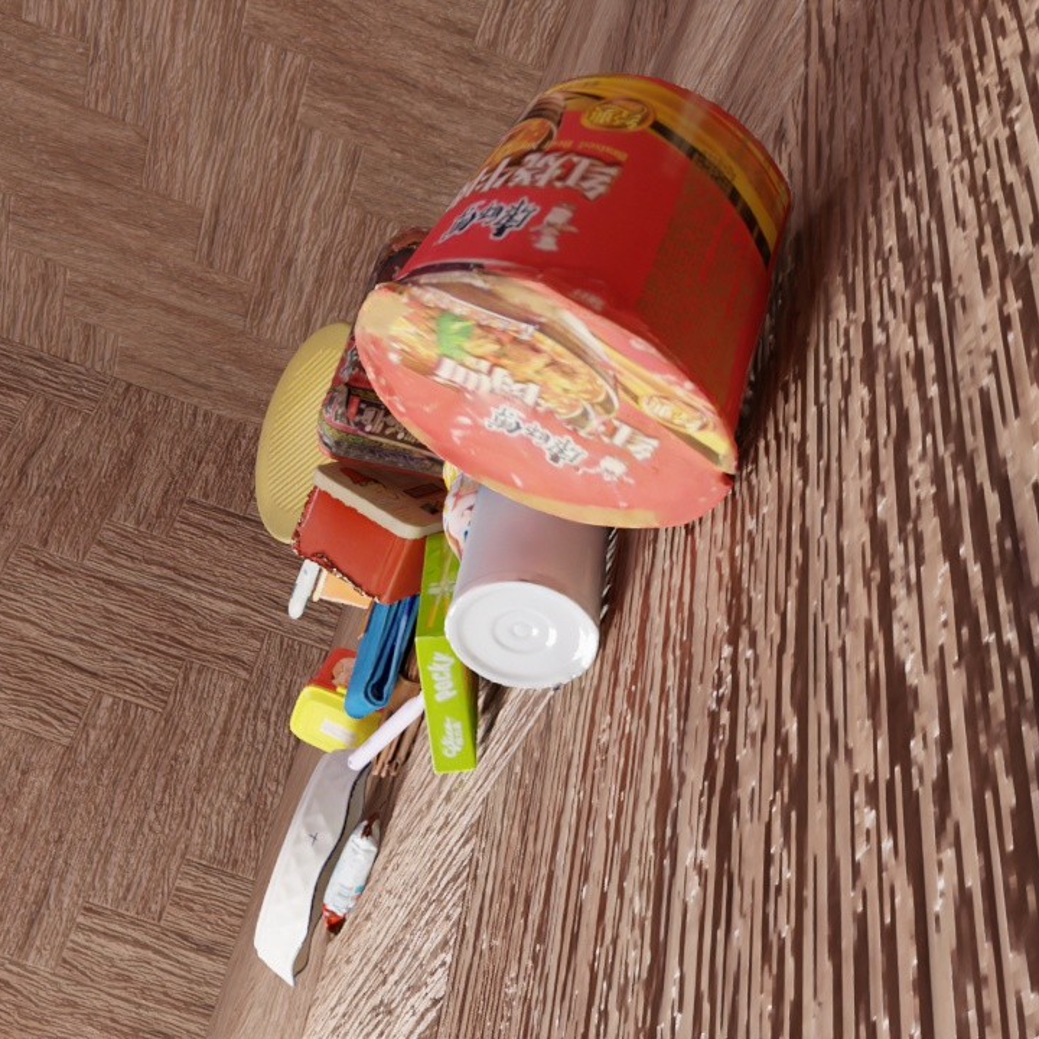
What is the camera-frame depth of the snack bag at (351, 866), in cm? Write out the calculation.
Edges: (374, 814), (328, 930)
True size across the line of sight ≈ 9.6 cm
Size in the image = √((374 − 328)² + (930 − 814)²) = 125 px
Focal length ≈ 1320 px
Distance from the camera = focal length × true size ÷ size in the image = 1320 × 9.6 ÷ 125 = 101.4 cm
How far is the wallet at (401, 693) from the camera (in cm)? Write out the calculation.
Edges: (417, 623), (388, 774)
True size across the line of sight ≈ 12.3 cm
Size in the image = √((417 − 388)² + (774 − 623)²) = 154 px
Distance from the camera = focal length × true size ÷ size in the image = 1320 × 12.3 ÷ 154 = 105.4 cm
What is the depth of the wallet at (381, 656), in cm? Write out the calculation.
Edges: (400, 599), (360, 719)
True size across the line of sight ≈ 10.1 cm
Size in the image = √((400 − 360)² + (719 − 599)²) = 126 px
Distance from the camera = focal length × true size ÷ size in the image = 1320 × 10.1 ÷ 126 = 105.8 cm
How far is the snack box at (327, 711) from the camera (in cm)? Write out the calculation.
Edges: (353, 651), (292, 733)
True size across the line of sight ≈ 9.4 cm
Size in the image = √((353 − 292)² + (733 − 651)²) = 102 px
Distance from the camera = focal length × true size ÷ size in the image = 1320 × 9.4 ÷ 102 = 121.6 cm
